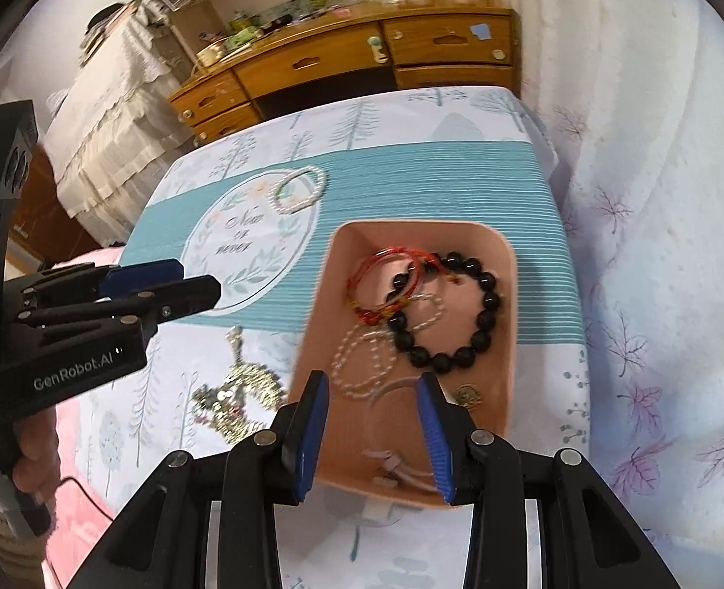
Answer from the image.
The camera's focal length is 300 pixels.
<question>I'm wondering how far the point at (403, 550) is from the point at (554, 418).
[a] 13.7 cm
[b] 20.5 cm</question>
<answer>[a] 13.7 cm</answer>
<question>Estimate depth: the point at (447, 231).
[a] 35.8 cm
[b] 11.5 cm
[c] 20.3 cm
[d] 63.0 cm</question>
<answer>[c] 20.3 cm</answer>
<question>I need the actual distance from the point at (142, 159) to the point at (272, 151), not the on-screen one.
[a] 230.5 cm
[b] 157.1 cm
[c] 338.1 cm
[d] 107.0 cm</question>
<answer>[d] 107.0 cm</answer>
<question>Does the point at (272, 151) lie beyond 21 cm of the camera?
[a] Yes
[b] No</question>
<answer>[a] Yes</answer>
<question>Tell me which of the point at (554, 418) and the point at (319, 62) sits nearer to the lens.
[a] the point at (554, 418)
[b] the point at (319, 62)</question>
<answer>[a] the point at (554, 418)</answer>
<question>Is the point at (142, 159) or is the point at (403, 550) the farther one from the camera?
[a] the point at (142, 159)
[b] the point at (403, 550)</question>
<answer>[a] the point at (142, 159)</answer>
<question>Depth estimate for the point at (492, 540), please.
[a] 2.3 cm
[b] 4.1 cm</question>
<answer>[b] 4.1 cm</answer>
